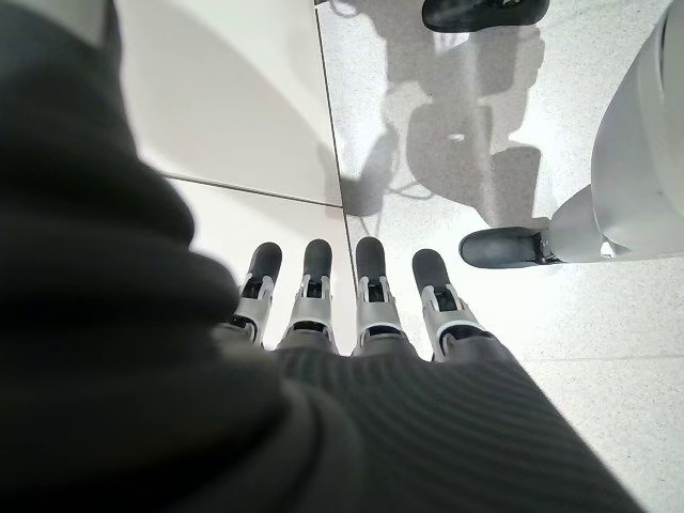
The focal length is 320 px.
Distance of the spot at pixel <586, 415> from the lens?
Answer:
18.5 inches
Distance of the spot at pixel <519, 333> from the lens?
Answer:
19.3 inches
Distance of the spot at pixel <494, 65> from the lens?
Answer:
18.7 inches
